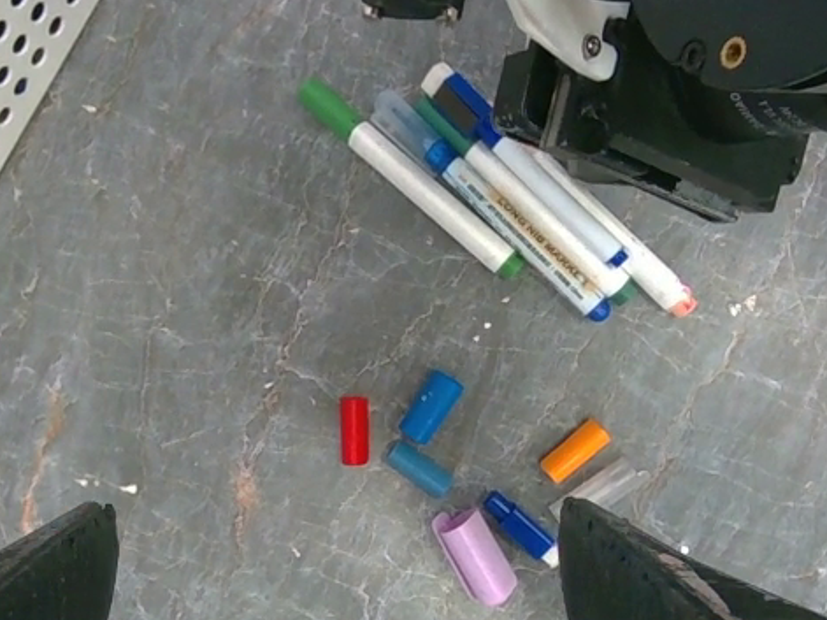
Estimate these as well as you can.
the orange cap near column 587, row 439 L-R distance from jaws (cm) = right 11
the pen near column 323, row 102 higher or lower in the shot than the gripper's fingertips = higher
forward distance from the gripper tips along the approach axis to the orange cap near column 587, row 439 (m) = 0.12
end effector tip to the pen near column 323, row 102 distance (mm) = 232
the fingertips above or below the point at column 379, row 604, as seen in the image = above
